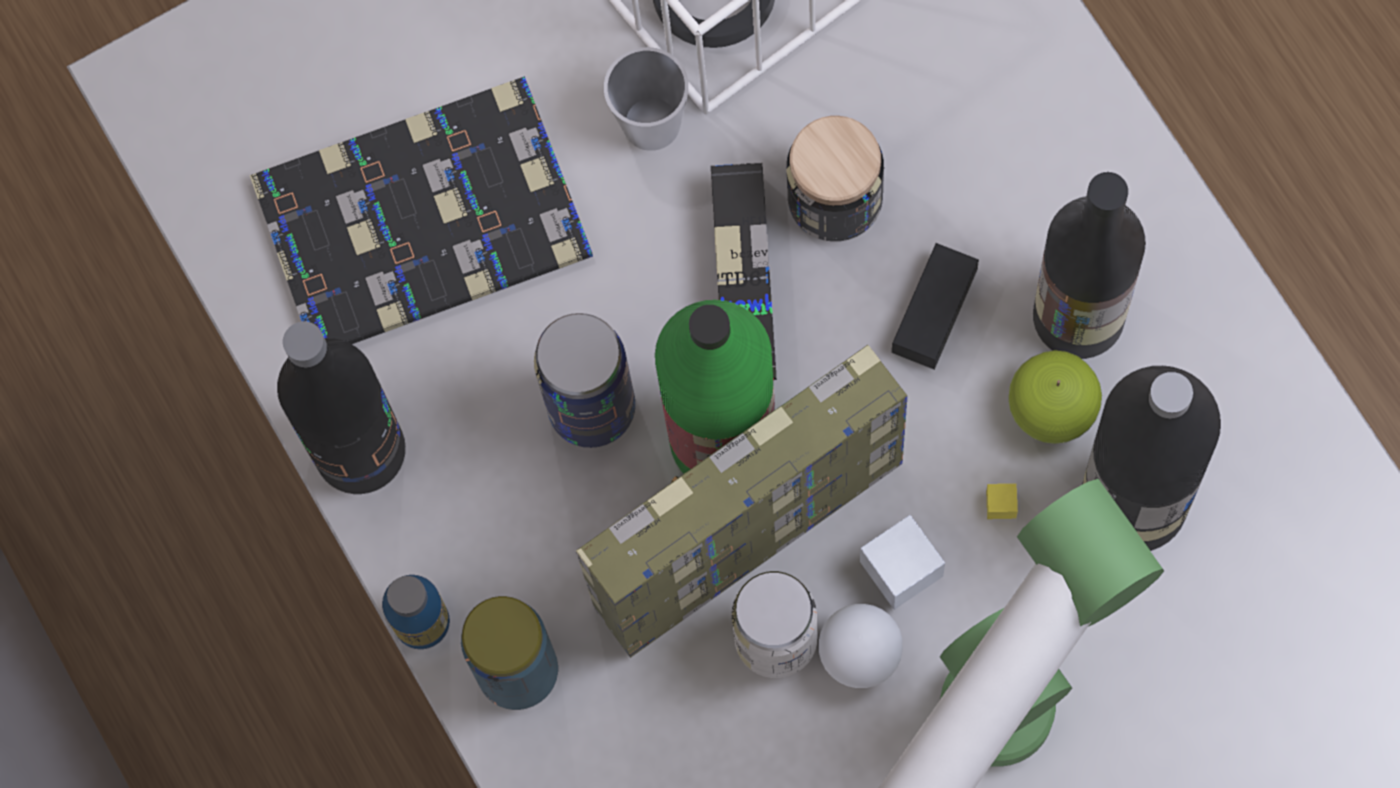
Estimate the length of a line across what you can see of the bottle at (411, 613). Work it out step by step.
Physical span: about 4.4 cm
Edges: (391, 625), (441, 598)
Span in the image = sqrt((441 - 391)^2 + (625 - 598)^2) = 57 px
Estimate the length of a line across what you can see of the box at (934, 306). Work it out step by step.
Physical span: about 10.0 cm
Edges: (911, 360), (958, 251)
Span in the image = sqrt((958 - 911)^2 + (360 - 251)^2) = 119 px
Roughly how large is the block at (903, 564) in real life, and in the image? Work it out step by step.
Physical span: about 5.5 cm
Edges: (882, 533), (921, 590)
Span in the image = sqrt((921 - 882)^2 + (590 - 533)^2) = 69 px
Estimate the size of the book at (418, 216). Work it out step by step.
Physical span: about 24.4 cm
Edges: (282, 266), (558, 166)
Span in the image = sqrt((558 - 282)^2 + (266 - 166)^2) = 294 px
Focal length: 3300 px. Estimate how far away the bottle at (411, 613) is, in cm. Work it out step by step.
Distance = focal length * physical span / span in the image = 3300 * 4.4 / 57 = 254.7 cm
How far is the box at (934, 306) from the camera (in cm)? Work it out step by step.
Distance = focal length * physical span / span in the image = 3300 * 10.0 / 119 = 277.3 cm
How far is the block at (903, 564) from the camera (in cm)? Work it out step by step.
Distance = focal length * physical span / span in the image = 3300 * 5.5 / 69 = 263.0 cm
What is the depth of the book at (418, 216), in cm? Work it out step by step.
Distance = focal length * physical span / span in the image = 3300 * 24.4 / 294 = 273.9 cm
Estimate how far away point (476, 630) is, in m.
2.516
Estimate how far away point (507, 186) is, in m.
2.751
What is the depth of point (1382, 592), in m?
2.638
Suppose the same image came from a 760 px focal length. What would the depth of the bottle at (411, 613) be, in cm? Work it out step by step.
Distance = focal length * physical span / span in the image = 760 * 4.4 / 57 = 58.7 cm
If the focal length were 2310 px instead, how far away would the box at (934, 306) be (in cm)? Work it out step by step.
Distance = focal length * physical span / span in the image = 2310 * 10.0 / 119 = 194.1 cm
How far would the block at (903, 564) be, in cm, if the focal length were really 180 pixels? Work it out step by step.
Distance = focal length * physical span / span in the image = 180 * 5.5 / 69 = 14.3 cm
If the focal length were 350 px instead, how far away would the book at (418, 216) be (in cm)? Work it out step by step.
Distance = focal length * physical span / span in the image = 350 * 24.4 / 294 = 29.0 cm
